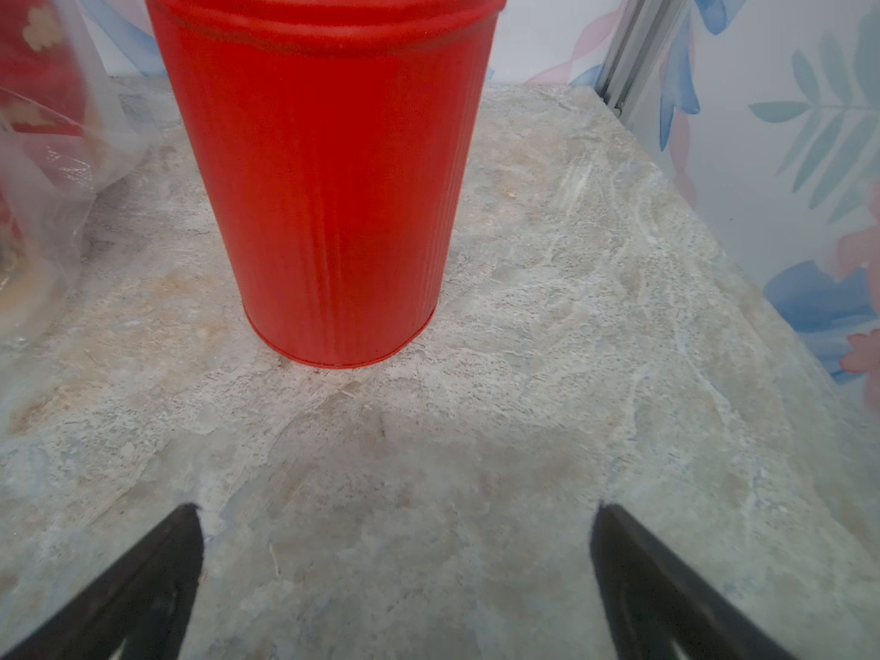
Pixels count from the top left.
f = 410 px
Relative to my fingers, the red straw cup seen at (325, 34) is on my left.
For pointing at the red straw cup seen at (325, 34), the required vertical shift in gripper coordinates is up.
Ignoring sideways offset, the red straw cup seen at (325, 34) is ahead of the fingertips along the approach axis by 4.4 centimeters.
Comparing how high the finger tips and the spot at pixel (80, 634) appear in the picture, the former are higher.
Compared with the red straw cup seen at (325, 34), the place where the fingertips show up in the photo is lower.
